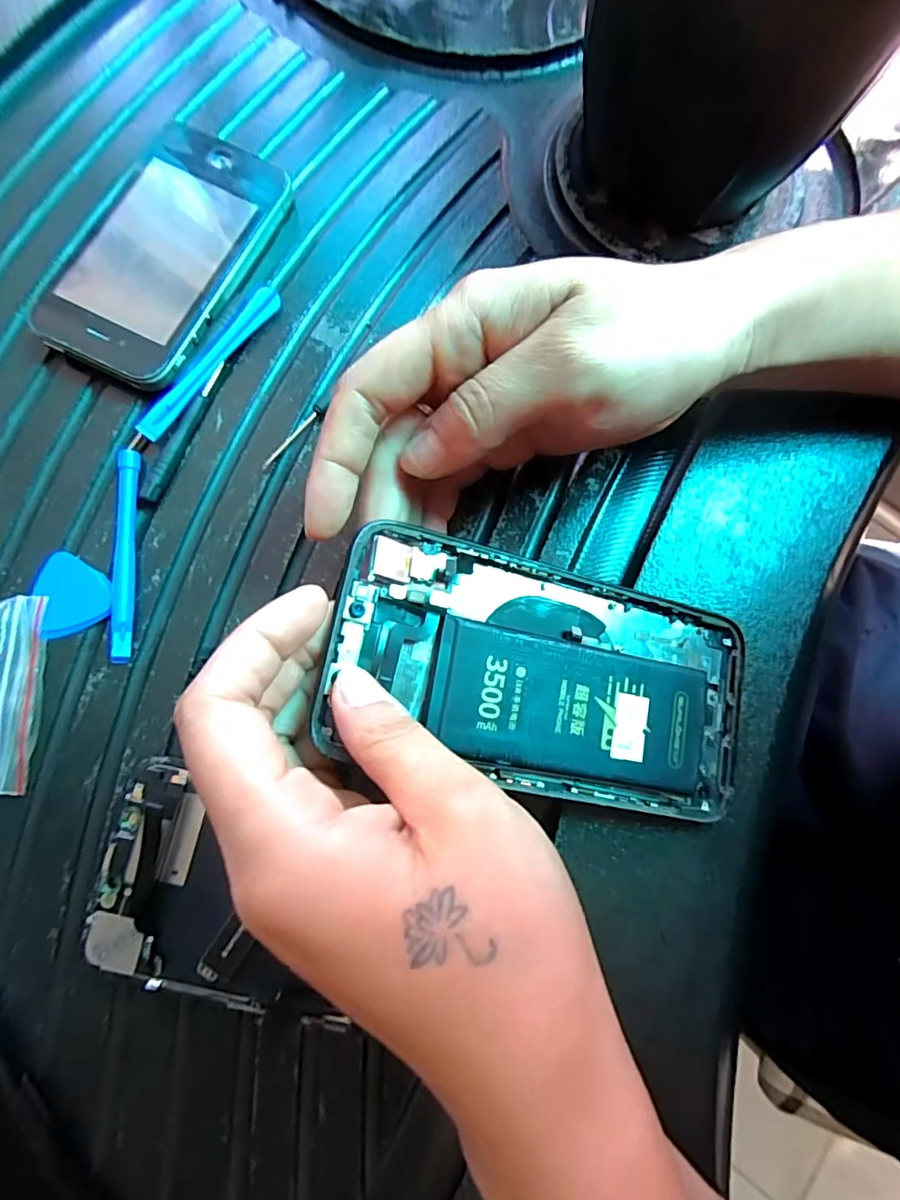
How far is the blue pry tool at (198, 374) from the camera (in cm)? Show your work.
Edges: (276, 290), (141, 437)
True size across the line of sight ≈ 8.3 cm
Apparent size = √((276 − 141)² + (437 − 290)²) = 200 px
Focal length ≈ 550 px
Depth = focal length × true size ÷ apparent size = 550 × 8.3 ÷ 200 = 22.8 cm
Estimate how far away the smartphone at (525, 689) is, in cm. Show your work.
Edges: (330, 634), (738, 706)
True size across the line of sight ≈ 14.3 cm
Apparent size = √((738 − 330)² + (706 − 634)²) = 414 px
Depth = focal length × true size ÷ apparent size = 550 × 14.3 ÷ 414 = 19.0 cm
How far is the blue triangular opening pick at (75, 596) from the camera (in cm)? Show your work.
Edges: (65, 552), (65, 637)
True size across the line of sight ≈ 3.3 cm
Apparent size = 637 − 552 = 85 px
Depth = focal length × true size ÷ apparent size = 550 × 3.3 ÷ 85 = 21.4 cm
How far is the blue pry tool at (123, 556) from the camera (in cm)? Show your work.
Edges: (129, 448), (120, 663)
True size across the line of sight ≈ 8.4 cm
Apparent size = √((129 − 120)² + (663 − 448)²) = 215 px
Depth = focal length × true size ÷ apparent size = 550 × 8.4 ÷ 215 = 21.5 cm
